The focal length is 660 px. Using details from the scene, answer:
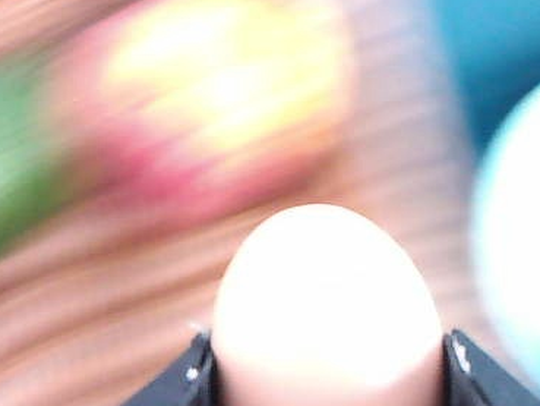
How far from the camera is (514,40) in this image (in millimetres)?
301

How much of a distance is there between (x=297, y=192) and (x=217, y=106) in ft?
0.185

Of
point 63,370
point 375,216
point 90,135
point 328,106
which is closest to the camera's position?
point 90,135

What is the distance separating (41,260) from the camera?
262mm

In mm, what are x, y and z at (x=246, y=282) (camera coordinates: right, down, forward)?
(-4, 13, 113)

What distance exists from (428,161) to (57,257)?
0.156m

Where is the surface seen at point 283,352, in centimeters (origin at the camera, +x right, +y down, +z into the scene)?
(0.2, 2.3, 10.4)

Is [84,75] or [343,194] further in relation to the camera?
[343,194]

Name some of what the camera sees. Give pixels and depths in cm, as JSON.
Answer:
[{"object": "egg", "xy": [325, 358], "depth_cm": 10.2}, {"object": "blurred basket", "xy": [41, 327], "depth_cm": 25.7}]

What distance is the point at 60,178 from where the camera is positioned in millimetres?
247

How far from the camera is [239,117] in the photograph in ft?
0.711

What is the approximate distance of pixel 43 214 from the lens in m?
0.261

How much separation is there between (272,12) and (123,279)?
0.377 feet

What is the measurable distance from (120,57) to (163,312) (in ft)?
0.327

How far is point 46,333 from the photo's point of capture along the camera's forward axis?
256 mm

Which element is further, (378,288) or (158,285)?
(158,285)

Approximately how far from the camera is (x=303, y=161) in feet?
0.771

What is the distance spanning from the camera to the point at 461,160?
11.32 inches
